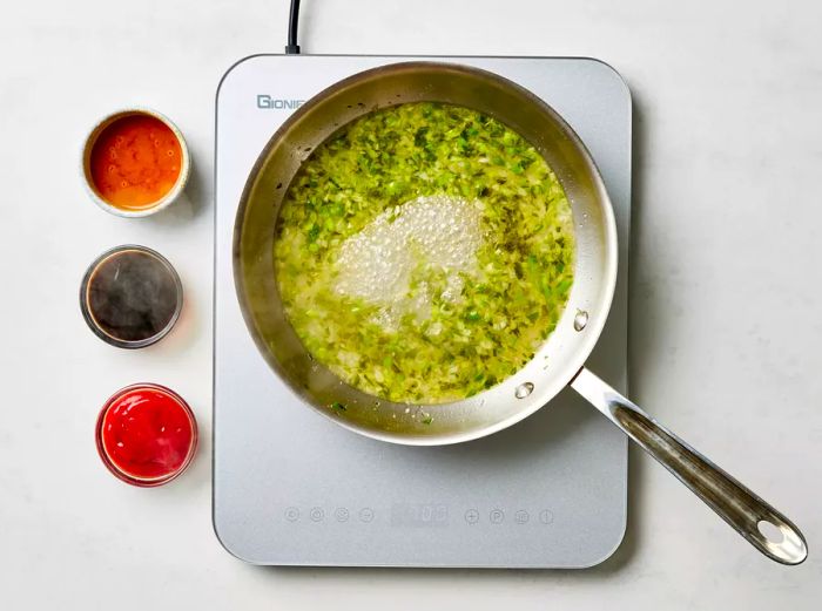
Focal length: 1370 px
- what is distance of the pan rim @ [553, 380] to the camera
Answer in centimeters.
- 92.6cm
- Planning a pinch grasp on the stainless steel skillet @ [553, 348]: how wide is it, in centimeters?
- 24.7cm
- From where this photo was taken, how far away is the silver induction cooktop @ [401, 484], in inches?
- 37.9in
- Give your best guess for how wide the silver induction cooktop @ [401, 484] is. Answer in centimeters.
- 29.1cm
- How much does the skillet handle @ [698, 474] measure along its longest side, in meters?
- 0.183m
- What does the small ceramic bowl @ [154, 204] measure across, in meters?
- 0.076m
